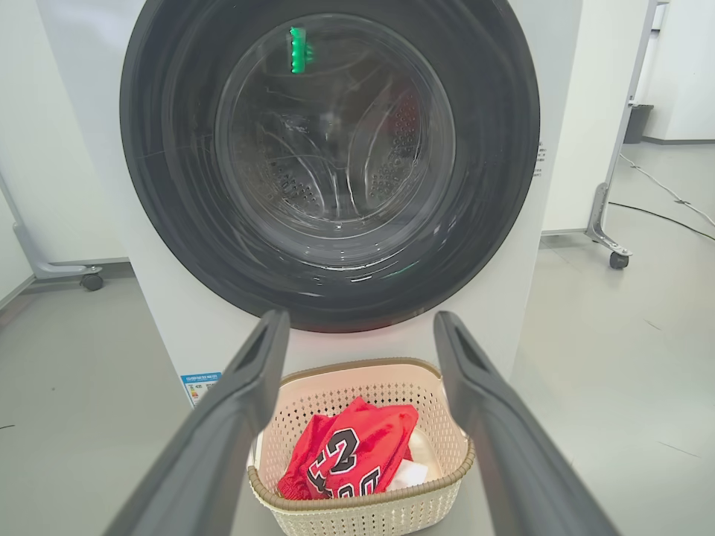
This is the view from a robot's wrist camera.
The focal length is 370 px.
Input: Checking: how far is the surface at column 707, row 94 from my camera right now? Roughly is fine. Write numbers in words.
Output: one hundred eight inches
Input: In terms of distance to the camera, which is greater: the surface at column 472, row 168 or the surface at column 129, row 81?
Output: the surface at column 472, row 168
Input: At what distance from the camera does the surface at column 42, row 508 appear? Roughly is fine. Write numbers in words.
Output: nineteen inches
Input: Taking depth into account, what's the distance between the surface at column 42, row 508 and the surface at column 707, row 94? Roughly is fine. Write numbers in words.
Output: one hundred seventy inches
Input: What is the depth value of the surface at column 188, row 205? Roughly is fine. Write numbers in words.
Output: eighteen inches
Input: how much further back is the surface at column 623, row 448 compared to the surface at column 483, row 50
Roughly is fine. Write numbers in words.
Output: eight inches
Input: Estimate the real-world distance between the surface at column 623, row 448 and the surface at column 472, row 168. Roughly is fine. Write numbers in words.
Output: twenty-two inches
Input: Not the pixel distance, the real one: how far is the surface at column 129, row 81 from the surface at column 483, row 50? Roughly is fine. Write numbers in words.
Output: fifteen inches
